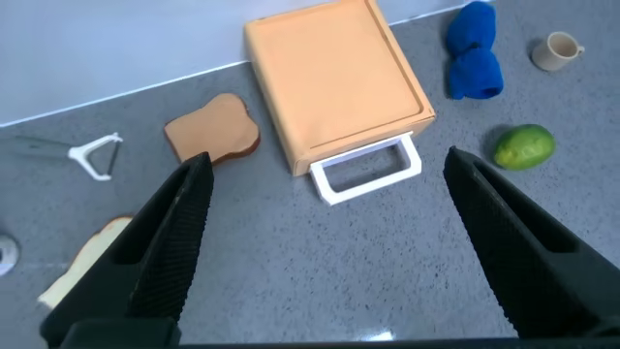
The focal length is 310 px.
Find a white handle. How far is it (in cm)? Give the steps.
Position in the image: (332, 197)
Endpoints: (317, 185), (417, 153)
Size in the image = √((417 - 317)² + (185 - 153)²) = 105 px
Real size ≈ 14.7 cm
Depth = focal length × real size / size in the image = 310 × 14.7 / 105 = 43.4 cm
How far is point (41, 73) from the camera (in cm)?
38.6
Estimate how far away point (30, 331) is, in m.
0.365
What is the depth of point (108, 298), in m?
0.064
